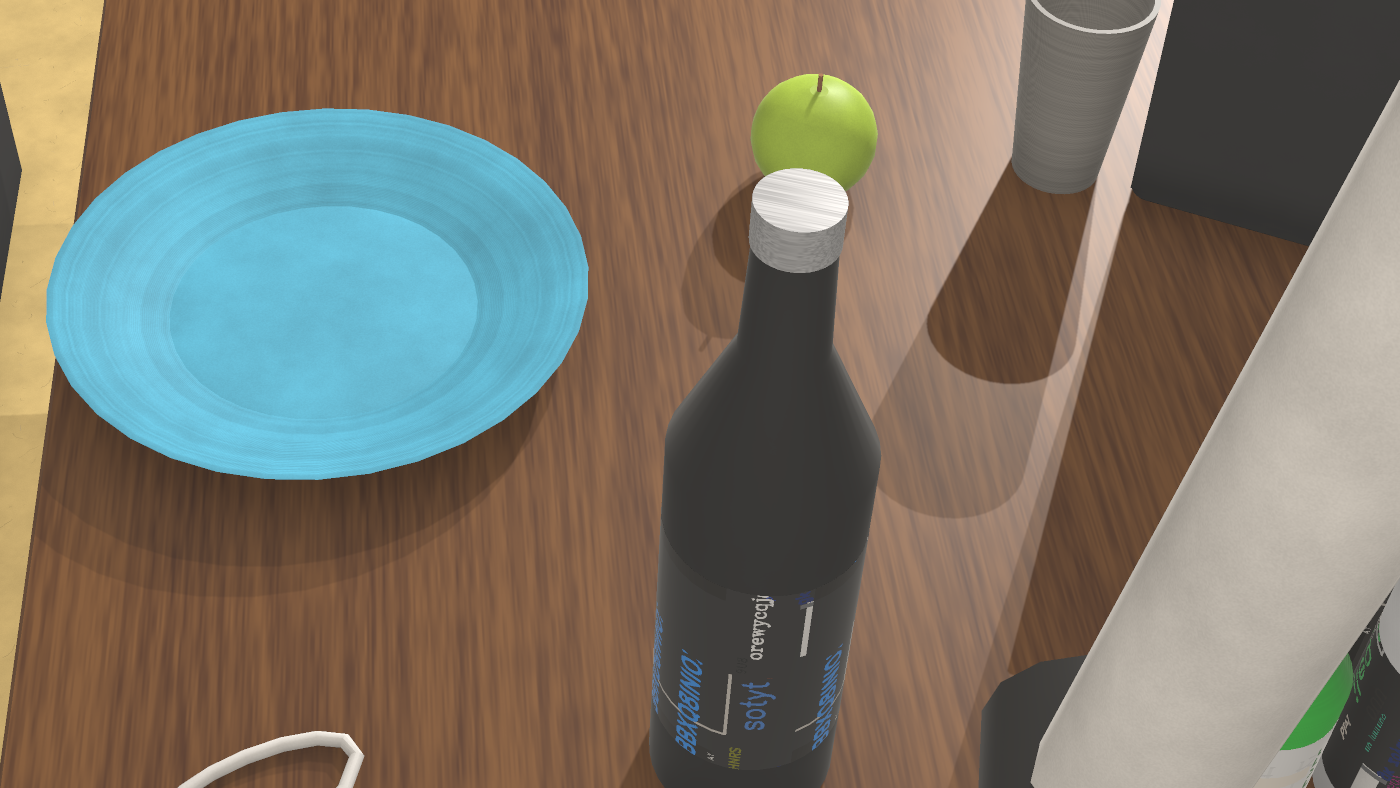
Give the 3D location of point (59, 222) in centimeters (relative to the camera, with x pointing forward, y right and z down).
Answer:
(229.8, -70.7, -18.9)

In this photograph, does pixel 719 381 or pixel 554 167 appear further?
pixel 554 167

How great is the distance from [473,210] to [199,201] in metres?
0.139

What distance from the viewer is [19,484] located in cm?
203.9

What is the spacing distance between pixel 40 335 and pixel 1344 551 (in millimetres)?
1874

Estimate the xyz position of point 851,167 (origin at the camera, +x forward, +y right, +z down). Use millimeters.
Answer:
(1070, 78, -116)

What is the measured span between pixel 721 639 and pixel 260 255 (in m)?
0.405

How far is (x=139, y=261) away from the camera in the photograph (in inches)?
40.56

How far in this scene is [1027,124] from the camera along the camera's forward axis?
1.092m

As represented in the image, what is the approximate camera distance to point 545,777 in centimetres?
85.0

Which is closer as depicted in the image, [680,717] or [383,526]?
[680,717]

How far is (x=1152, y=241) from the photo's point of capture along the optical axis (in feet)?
3.584

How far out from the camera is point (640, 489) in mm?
958

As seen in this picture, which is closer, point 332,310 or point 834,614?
point 834,614

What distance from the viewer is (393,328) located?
1016mm

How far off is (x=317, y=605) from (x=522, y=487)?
111 mm

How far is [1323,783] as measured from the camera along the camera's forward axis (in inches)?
33.67
